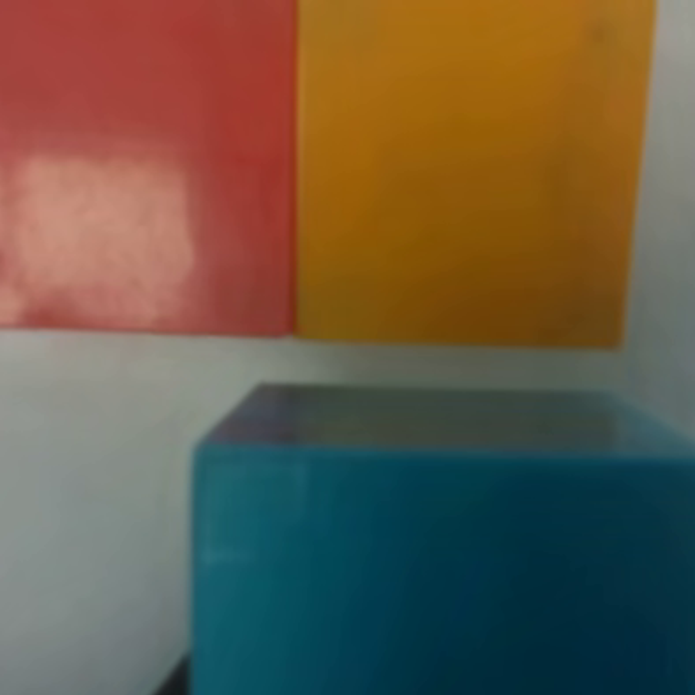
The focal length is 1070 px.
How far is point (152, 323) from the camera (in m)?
0.128
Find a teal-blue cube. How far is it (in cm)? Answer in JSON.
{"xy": [457, 637], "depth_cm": 9.4}
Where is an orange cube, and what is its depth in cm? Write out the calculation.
Pixel: (475, 171)
Edge pixels: (298, 170), (637, 174)
Size in pixels = √((637 - 298)² + (174 - 170)²) = 339 px
Physical size ≈ 4.0 cm
Depth = focal length · physical size / size in pixels = 1070 · 4.0 / 339 = 12.6 cm
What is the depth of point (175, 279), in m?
0.127
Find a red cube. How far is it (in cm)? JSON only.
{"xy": [108, 168], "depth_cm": 12.4}
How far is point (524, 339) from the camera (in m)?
0.130
